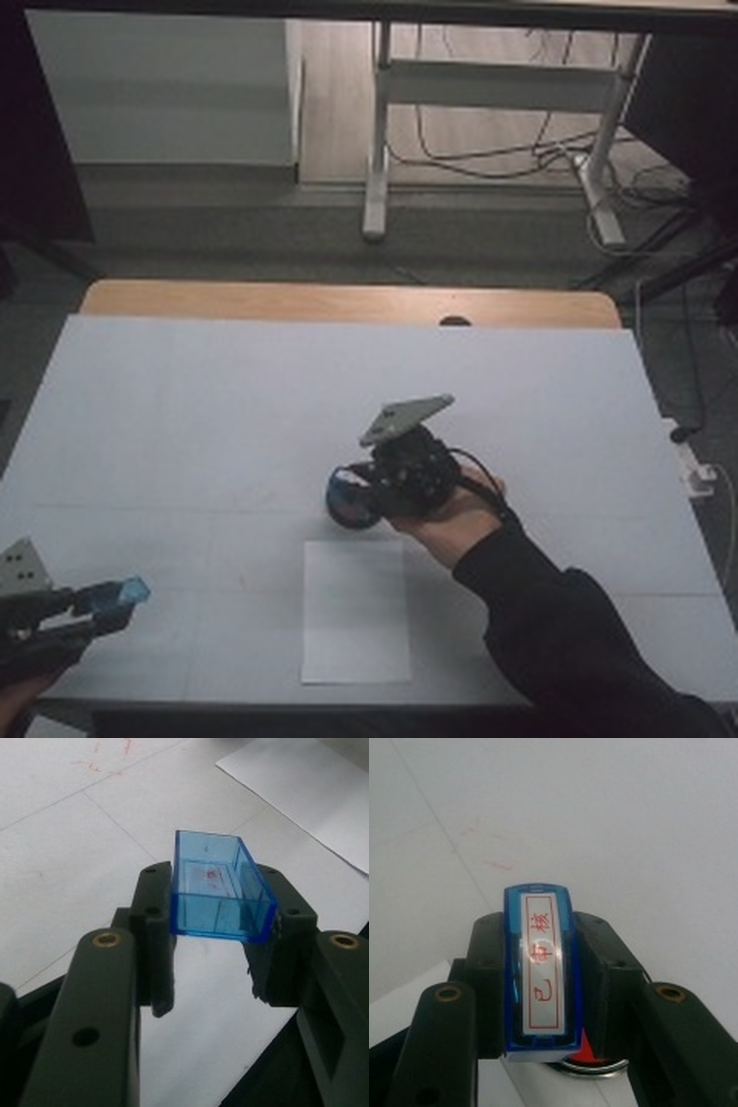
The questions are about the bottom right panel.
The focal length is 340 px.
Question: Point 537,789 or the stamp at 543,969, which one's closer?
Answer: stamp at 543,969

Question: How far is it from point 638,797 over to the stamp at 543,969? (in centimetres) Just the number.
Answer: 20.3

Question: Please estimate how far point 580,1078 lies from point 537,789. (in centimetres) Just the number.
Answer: 19.4

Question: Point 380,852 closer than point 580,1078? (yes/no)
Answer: No

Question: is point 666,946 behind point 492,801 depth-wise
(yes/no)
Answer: No

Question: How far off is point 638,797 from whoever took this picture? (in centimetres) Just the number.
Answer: 24.9

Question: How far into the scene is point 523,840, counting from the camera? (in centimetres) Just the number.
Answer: 22.4

